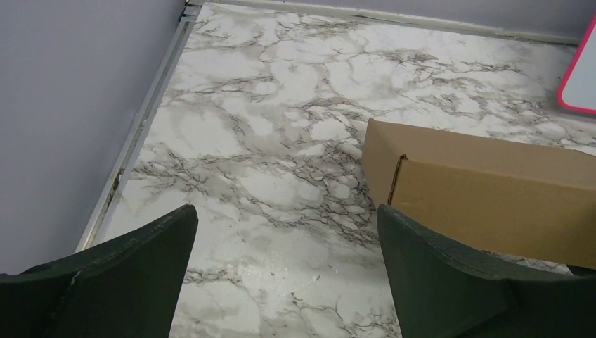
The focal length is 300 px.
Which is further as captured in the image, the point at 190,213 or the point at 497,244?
the point at 497,244

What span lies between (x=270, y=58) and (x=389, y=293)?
402 mm

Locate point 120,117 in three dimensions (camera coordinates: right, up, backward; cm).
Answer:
(-27.9, 8.4, -46.8)

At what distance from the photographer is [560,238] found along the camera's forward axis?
0.22 meters

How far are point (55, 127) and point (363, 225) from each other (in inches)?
15.47

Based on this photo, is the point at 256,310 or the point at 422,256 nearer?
the point at 422,256

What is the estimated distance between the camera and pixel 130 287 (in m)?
0.09

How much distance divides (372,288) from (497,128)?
0.32 metres

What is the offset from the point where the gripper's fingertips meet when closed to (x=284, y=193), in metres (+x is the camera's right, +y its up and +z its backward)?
(-0.015, -0.010, -0.261)

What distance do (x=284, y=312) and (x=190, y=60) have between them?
1.373 feet

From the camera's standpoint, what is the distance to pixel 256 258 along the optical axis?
1.224 ft

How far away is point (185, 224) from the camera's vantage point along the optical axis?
13.3 cm

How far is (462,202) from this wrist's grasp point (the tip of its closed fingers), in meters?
0.14

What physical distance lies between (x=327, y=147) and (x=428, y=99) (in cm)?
18.8

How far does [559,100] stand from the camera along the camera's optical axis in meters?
0.46

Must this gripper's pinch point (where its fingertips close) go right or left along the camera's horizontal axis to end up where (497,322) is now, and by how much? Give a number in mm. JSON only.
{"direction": "right", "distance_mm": 47}

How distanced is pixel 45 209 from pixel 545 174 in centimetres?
50.6

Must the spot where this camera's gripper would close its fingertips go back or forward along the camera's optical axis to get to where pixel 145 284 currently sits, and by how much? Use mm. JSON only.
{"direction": "back", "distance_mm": 51}

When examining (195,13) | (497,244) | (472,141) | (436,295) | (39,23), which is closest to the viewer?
(436,295)

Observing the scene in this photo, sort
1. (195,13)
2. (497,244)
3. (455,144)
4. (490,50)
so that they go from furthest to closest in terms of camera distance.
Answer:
1. (195,13)
2. (490,50)
3. (455,144)
4. (497,244)

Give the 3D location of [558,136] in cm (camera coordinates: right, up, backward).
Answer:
(39.4, 5.5, -46.1)

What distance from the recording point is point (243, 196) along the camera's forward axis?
408mm

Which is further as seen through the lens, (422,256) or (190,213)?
(190,213)

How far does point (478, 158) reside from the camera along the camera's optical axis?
0.24m

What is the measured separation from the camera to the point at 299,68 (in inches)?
19.94

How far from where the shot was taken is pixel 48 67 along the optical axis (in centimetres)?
33.9

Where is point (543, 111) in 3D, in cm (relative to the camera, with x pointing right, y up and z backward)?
(38.7, 9.7, -48.0)
